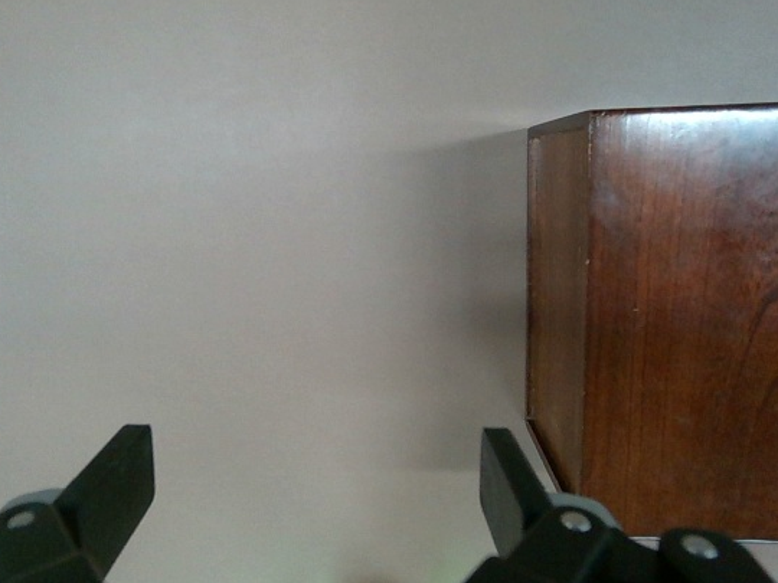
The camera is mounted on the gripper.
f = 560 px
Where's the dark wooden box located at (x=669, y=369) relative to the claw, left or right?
Right
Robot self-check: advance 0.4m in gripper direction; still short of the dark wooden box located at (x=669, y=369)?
No
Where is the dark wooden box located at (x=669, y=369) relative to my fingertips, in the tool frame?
0.256m right; 0.056m down; 0.262m forward
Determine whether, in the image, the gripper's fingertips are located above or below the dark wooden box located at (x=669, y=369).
Below
